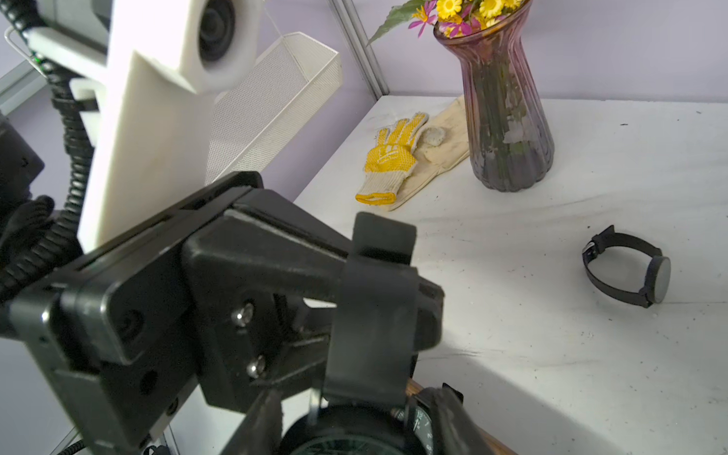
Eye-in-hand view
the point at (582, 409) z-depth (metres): 0.294
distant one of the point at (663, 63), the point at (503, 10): point at (663, 63)
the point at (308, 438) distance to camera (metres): 0.076
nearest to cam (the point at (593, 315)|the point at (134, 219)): point at (134, 219)
